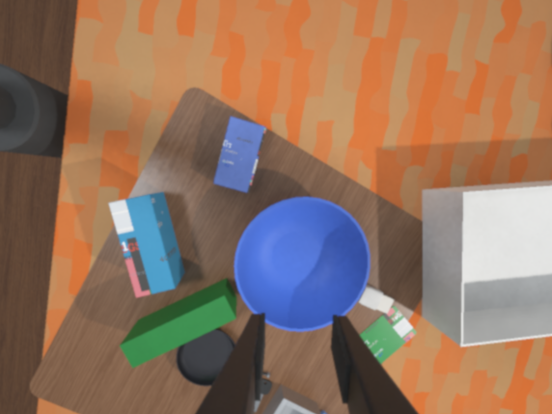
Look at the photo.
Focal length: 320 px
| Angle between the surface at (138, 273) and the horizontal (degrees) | 0° |
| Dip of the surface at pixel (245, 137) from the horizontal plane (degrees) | 0° |
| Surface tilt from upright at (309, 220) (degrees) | 52° |
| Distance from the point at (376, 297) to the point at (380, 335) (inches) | 2.5 inches |
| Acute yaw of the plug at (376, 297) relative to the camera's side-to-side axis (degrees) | 25° |
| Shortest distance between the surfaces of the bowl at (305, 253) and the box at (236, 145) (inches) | 1.1 inches |
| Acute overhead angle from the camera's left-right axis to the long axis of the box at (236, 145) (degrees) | 74° |
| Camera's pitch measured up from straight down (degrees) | 8° |
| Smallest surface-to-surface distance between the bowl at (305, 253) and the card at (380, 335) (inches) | 3.0 inches |
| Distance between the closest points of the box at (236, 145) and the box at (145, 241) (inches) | 2.4 inches |
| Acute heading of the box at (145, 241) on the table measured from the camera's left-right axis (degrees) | 78° |
